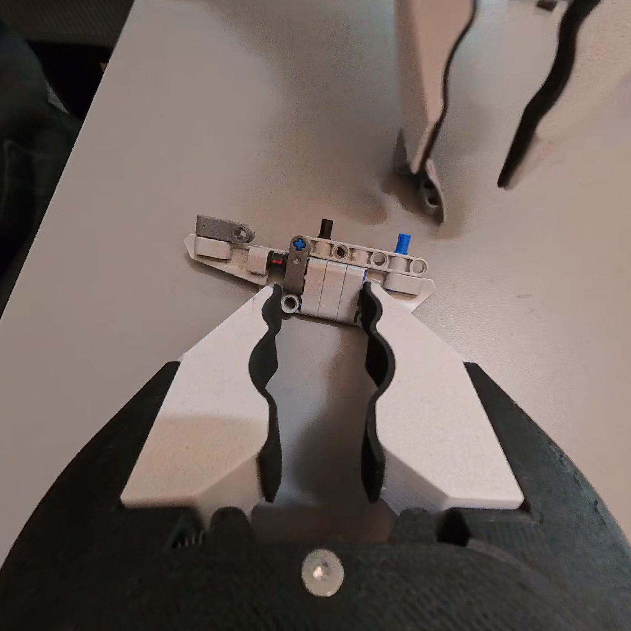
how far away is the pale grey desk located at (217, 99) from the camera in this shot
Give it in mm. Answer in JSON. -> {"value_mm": 194}
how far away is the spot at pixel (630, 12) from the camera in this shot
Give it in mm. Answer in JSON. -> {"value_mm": 90}
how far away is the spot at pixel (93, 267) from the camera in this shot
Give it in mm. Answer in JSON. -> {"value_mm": 167}
